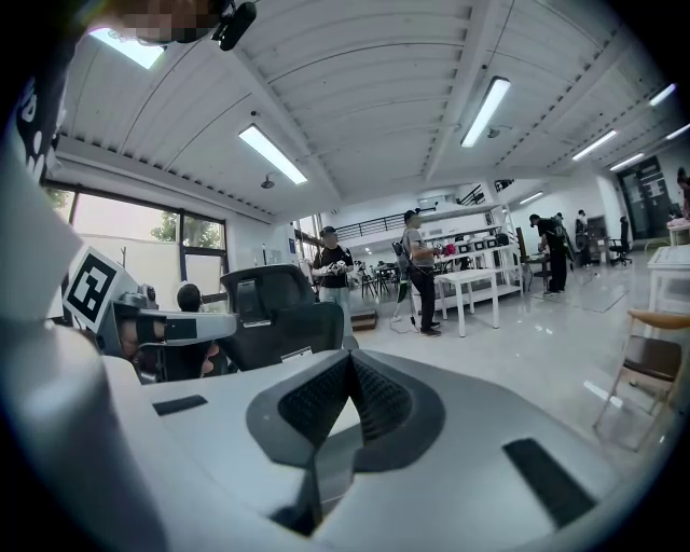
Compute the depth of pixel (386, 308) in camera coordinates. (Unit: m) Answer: 3.795 meters.
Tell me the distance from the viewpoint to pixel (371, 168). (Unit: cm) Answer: 280.9 centimeters.
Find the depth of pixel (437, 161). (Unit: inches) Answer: 92.6 inches.
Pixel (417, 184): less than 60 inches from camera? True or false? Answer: False.
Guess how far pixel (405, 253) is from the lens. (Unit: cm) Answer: 217.7 centimeters.
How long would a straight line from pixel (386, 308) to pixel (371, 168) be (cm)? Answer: 309.2 centimeters.
